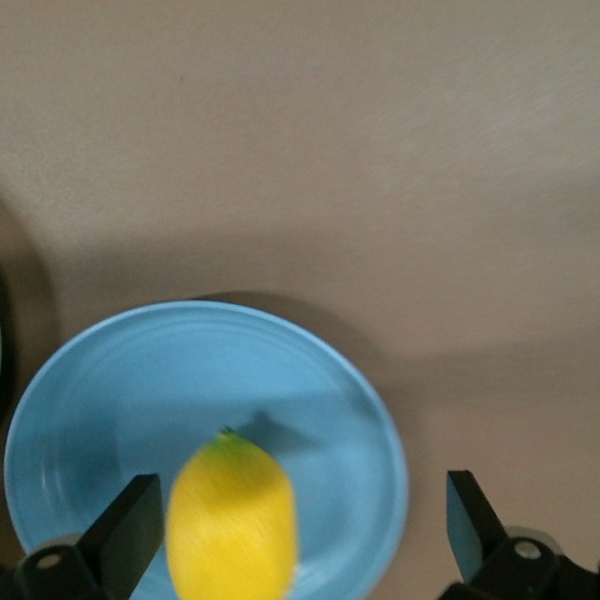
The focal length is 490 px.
<question>How far is the lemon at pixel column 233, row 518 displaced sideways from the gripper fingers?
(1) right by 3 centimeters (2) left by 3 centimeters</question>
<answer>(2) left by 3 centimeters</answer>
<question>To center the gripper on the blue plate at pixel column 86, row 400, go left or right?
(1) right (2) left</question>
<answer>(2) left</answer>
<question>Would a 16 centimeters advance of the TCP along its approach vector fall short of the blue plate at pixel column 86, row 400?
(1) No (2) Yes</question>
<answer>(1) No</answer>
